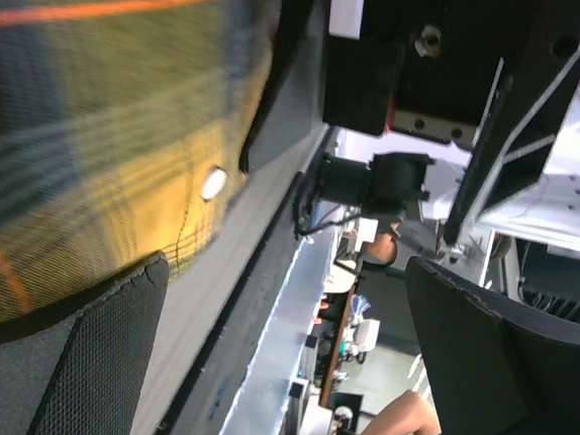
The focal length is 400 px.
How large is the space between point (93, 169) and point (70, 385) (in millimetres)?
52

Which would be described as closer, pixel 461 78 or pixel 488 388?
pixel 488 388

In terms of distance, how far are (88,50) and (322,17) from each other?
5.26 inches

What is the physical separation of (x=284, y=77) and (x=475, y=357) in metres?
0.140

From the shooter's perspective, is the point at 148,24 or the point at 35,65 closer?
the point at 35,65

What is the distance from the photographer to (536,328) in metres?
0.078

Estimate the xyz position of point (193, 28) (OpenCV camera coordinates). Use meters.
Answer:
(-0.029, -0.058, 0.120)

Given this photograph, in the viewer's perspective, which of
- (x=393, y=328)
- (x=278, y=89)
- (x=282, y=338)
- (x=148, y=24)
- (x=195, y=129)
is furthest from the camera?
(x=393, y=328)

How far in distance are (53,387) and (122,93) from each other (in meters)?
0.070

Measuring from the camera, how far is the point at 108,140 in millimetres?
105

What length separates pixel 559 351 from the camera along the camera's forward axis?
0.065m

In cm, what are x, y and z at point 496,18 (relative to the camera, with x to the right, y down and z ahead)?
(9.1, -8.7, 16.9)

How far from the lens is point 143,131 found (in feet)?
0.379

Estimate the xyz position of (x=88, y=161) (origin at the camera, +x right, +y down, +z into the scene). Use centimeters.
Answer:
(-5.1, -1.4, 10.1)

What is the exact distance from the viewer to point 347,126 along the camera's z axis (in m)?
0.229

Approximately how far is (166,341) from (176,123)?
0.146 m

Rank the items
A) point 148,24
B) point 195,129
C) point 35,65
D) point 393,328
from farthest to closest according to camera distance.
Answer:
point 393,328 → point 195,129 → point 148,24 → point 35,65

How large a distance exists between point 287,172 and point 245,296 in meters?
0.137

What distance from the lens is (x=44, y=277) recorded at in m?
0.100

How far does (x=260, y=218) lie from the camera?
1.163 feet

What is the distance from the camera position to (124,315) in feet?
0.365

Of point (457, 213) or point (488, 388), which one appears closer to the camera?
point (488, 388)

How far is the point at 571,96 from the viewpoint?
0.508 ft
